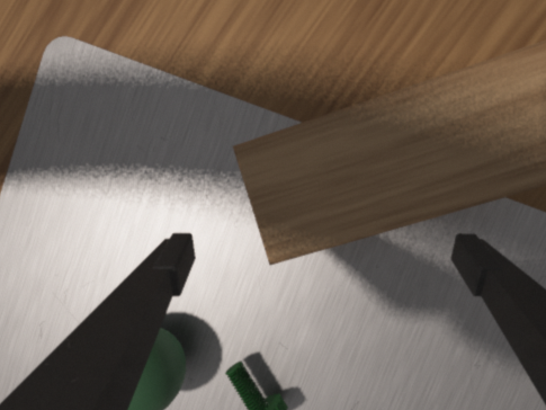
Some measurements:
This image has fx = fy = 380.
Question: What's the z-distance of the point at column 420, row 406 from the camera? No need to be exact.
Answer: 19 cm

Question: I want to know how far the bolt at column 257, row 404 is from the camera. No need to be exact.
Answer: 19 cm

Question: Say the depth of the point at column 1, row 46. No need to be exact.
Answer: 22 cm

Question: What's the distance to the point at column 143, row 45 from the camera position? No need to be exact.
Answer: 21 cm

